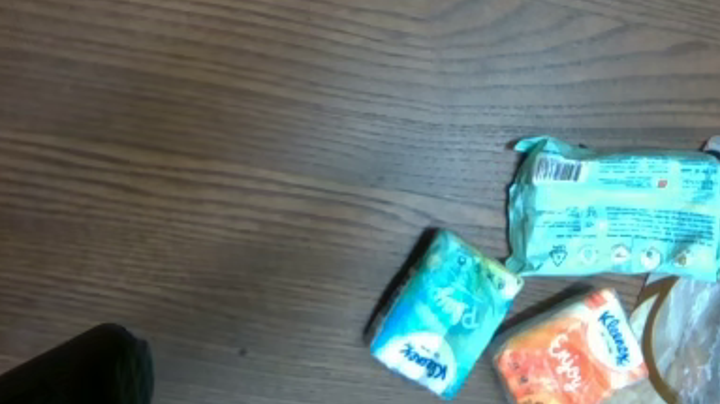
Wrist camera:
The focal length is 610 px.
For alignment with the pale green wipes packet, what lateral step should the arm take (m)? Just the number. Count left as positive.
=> -0.099
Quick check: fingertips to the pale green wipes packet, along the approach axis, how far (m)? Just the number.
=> 0.211
